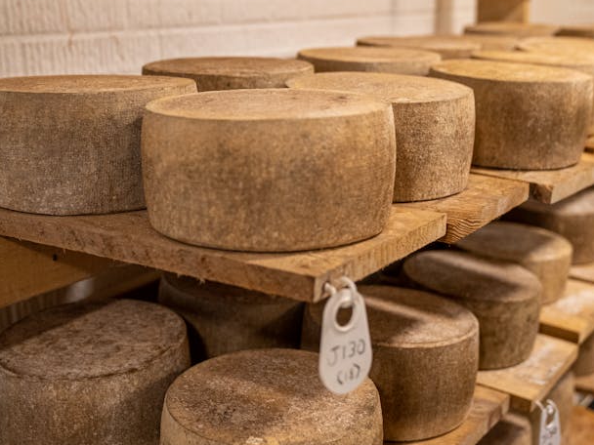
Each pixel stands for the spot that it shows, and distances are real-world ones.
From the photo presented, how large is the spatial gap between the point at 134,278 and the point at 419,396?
36.2 inches

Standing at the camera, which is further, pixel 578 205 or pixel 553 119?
pixel 578 205

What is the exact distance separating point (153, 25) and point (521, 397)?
130cm

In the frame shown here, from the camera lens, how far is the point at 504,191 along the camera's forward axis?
1374mm

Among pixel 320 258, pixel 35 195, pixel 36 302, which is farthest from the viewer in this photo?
pixel 36 302

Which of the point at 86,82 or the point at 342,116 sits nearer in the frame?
the point at 342,116

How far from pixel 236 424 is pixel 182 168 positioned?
40 centimetres

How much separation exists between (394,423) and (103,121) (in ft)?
2.45

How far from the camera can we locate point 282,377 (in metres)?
1.31

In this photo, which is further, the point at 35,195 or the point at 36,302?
the point at 36,302

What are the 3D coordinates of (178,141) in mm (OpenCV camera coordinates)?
(-154, -105, 1022)

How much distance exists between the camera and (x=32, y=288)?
1379 mm

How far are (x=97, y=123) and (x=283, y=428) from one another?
53cm

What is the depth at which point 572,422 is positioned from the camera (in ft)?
7.84

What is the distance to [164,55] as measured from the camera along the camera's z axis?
212 cm

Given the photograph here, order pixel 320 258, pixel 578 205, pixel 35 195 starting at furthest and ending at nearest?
pixel 578 205
pixel 35 195
pixel 320 258

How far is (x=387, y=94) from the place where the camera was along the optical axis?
4.35 ft

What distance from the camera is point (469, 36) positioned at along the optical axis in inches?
99.7

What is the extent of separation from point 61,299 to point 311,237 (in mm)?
1049

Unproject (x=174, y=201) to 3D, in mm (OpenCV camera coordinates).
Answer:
(-163, -28, 1046)

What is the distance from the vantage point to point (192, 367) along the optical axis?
4.40ft

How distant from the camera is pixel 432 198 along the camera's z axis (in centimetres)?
131

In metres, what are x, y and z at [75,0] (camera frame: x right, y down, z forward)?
(-0.52, -0.52, 1.84)
